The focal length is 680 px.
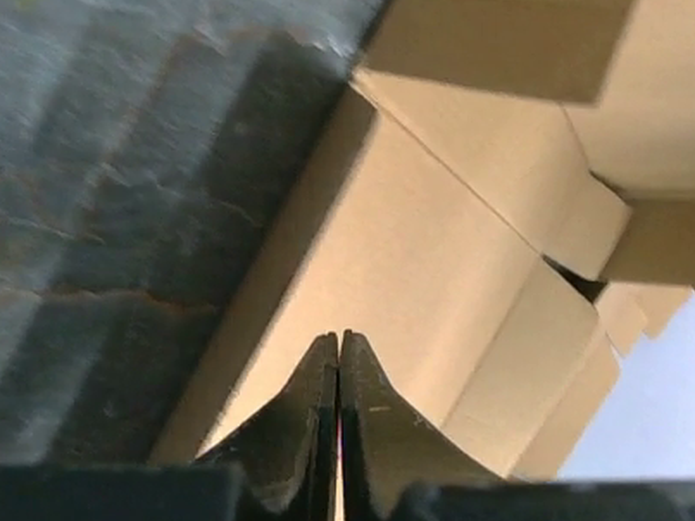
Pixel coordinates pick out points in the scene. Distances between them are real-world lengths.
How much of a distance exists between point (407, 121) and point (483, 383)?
0.245 metres

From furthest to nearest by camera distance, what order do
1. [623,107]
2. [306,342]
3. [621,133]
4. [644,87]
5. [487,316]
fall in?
1. [487,316]
2. [621,133]
3. [623,107]
4. [644,87]
5. [306,342]

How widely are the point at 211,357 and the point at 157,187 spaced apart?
6.0cm

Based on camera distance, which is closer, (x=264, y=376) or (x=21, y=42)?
(x=21, y=42)

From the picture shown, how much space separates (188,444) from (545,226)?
0.252 metres

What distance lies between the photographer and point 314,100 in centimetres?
17.8

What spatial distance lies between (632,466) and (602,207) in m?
0.556

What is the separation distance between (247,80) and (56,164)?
1.92 inches

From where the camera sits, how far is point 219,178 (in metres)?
0.164

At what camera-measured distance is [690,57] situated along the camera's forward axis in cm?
24.3

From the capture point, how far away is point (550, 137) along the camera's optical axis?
0.319m

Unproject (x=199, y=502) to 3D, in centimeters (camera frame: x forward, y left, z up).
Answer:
(3.4, 0.7, -1.2)

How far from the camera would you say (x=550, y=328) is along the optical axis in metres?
0.426

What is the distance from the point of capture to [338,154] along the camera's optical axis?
18.4cm

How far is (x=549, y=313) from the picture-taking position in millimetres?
418

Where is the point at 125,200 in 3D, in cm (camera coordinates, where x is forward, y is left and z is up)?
(14.4, 4.8, 1.3)

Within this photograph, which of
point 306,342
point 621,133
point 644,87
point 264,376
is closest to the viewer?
point 264,376

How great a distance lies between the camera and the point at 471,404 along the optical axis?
1.374 feet

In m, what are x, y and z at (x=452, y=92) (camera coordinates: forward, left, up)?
(0.228, -0.035, 0.057)

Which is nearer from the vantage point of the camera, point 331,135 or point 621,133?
point 331,135

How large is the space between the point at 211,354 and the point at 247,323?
1.5cm

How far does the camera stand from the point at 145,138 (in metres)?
0.141

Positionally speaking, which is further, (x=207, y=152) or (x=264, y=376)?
(x=264, y=376)
